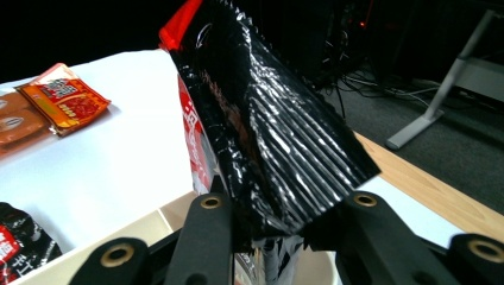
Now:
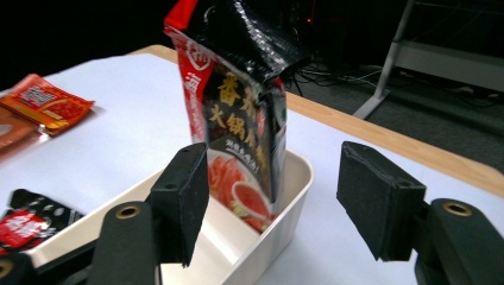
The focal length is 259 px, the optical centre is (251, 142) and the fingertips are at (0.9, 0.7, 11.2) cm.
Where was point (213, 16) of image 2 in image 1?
[207, 40]
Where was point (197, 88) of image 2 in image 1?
[195, 126]
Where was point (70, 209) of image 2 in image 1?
[51, 239]
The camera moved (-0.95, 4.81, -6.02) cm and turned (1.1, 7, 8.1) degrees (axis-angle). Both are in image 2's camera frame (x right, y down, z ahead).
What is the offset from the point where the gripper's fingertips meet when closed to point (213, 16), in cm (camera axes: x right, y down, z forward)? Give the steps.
Match in image 1: (207, 40)
Lens distortion: small
Without the rotation = (207, 40) rotated by (-1.1, -7, -8.1) degrees = (160, 52)
Parallax in x = 160 − 213 = -53 px
Pixels from centre = 160 − 251 = -91 px
Depth = (focal length × move right − pixels from centre × move ahead) ÷ parallax = (259 × (-0.95) − (-91) × (-6.02)) ÷ (-53) = (-246.05 − 547.82) ÷ (-53) = -793.87 ÷ (-53) = 15.0 cm
Right of the camera = (x − centre x) × depth ÷ focal length = (213 − 251) × 15.0 ÷ 259 = -2.2 cm
Down from the camera = (y − centre y) × depth ÷ focal length = (16 − 142) × 15.0 ÷ 259 = -7.3 cm
From the fingertips = (right, down, depth) − fingertips = (-2.2, -7.3, 15.0) − (0.9, 0.7, 11.2) = (-3.1, -8.0, 3.8) cm
Would the fingertips close on that exact spot? no
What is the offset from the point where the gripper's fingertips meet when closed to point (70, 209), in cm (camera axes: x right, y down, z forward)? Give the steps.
Match in image 1: (51, 239)
Lens distortion: small
Without the rotation = (51, 239) rotated by (-1.1, -7, -8.1) degrees = (12, 289)
Parallax in y = 289 − 209 = 80 px
Pixels from centre = 289 − 142 = 147 px
Depth = (focal length × move down − pixels from centre × move ahead) ÷ parallax = (259 × 4.81 − 147 × (-6.02)) ÷ 80 = (1245.79 − (-884.94)) ÷ 80 = 2130.73 ÷ 80 = 26.6 cm
Right of the camera ≈ -18.8 cm
Down from the camera ≈ 6.9 cm
From the fingertips = (right, down, depth) − fingertips = (-18.8, 6.9, 26.6) − (0.9, 0.7, 11.2) = (-19.7, 6.2, 15.4) cm
Would the fingertips close on that exact spot? no
